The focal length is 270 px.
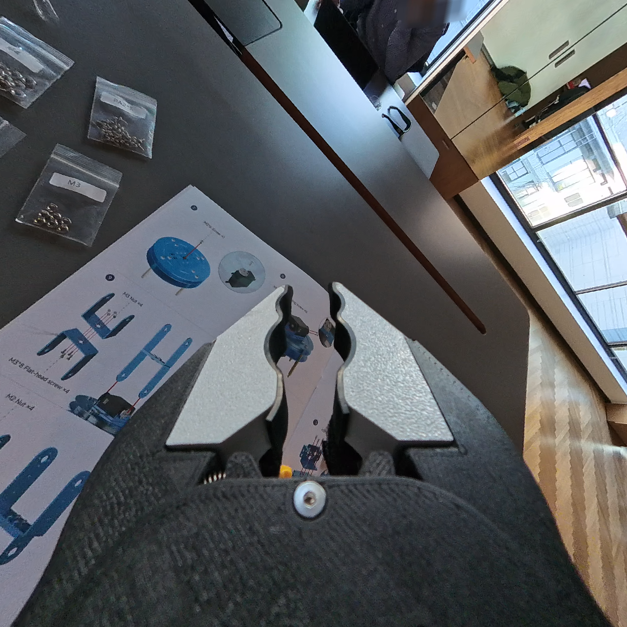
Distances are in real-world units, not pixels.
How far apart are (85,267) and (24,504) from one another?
14.1 cm

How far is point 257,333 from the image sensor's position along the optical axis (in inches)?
3.89

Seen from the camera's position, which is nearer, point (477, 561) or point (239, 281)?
point (477, 561)

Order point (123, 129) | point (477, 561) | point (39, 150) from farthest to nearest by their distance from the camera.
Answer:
point (123, 129) > point (39, 150) > point (477, 561)

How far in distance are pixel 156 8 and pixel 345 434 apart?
406 millimetres

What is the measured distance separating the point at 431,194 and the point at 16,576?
0.597 m

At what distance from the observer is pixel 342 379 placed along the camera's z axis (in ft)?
0.264

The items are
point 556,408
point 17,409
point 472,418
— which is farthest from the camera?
point 556,408

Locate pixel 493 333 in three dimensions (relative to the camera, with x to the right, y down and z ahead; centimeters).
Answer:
(32.5, 3.7, 48.8)

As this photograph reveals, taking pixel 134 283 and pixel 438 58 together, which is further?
pixel 438 58

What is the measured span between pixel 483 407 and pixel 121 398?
20.5cm

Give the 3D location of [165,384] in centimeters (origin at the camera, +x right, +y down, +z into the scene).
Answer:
(-4.3, 2.1, 7.9)

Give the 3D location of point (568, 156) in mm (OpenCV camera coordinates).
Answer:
(2499, -1541, 2631)

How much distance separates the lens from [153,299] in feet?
0.665

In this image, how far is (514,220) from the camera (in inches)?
122.64

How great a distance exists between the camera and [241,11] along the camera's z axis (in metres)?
0.318

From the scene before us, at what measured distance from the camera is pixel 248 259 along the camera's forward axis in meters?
0.248

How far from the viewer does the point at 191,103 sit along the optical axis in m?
0.257

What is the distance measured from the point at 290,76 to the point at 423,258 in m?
0.306

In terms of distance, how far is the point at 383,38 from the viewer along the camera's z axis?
147.3 centimetres

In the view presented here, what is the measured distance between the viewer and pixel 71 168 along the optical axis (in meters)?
0.193

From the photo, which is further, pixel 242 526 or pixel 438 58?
pixel 438 58

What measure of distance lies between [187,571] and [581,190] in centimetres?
414.7
